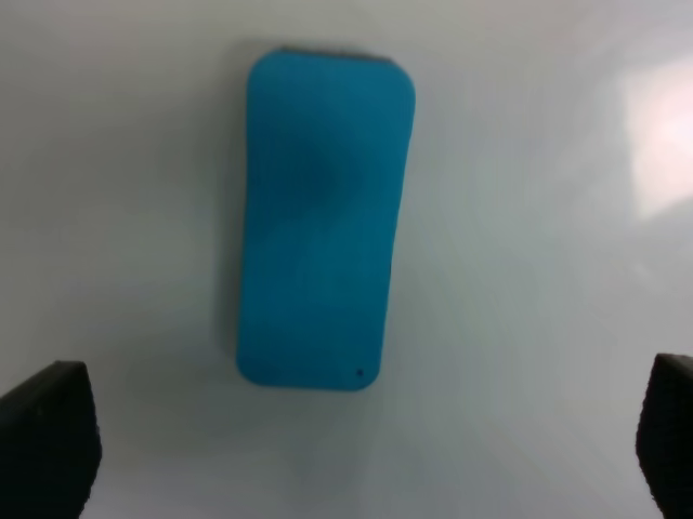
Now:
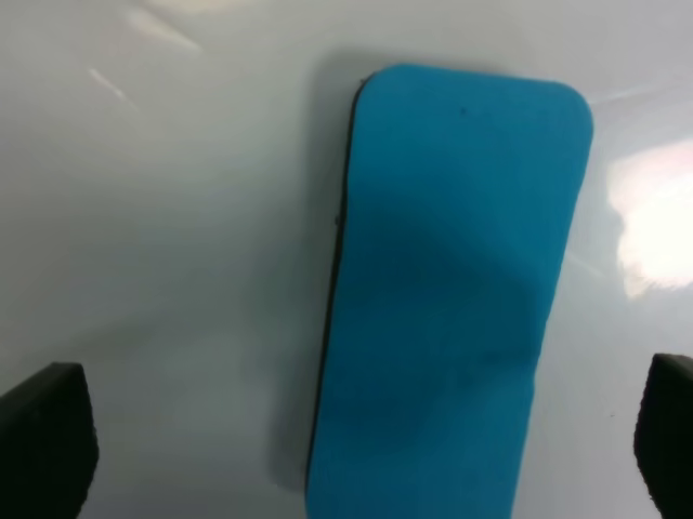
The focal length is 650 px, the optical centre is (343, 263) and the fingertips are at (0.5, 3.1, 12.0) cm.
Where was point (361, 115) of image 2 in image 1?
[252, 90]
